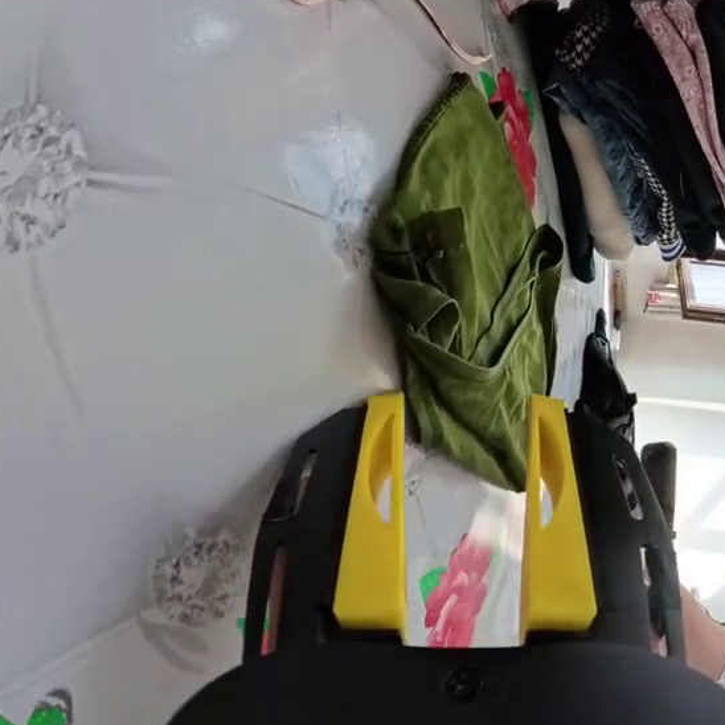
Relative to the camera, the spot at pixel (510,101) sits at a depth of 0.331 m.
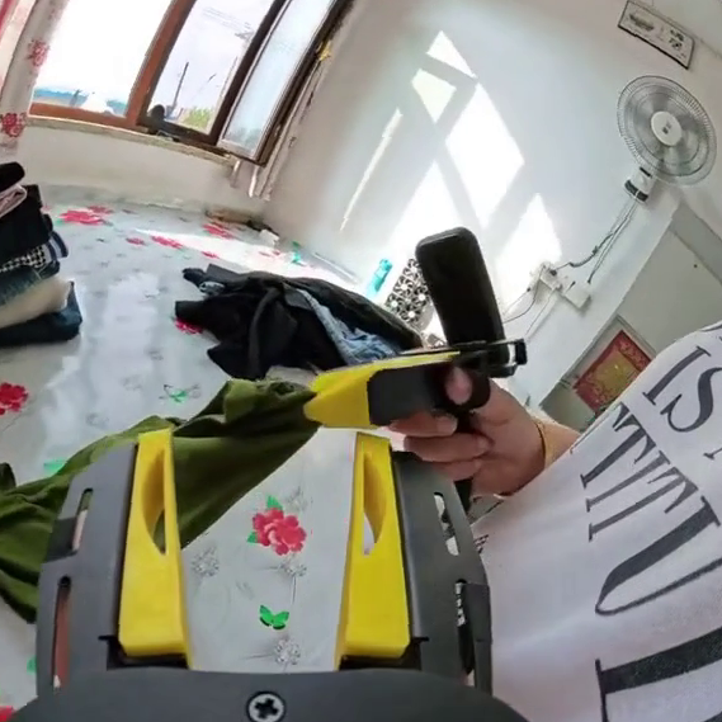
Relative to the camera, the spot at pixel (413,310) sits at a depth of 2.333 m.
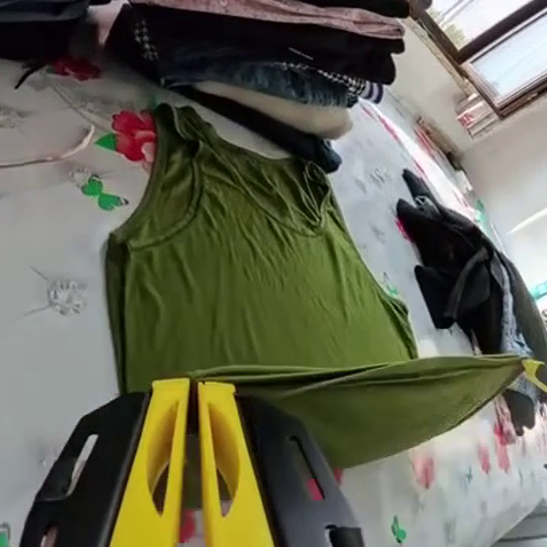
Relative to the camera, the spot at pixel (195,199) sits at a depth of 0.507 m.
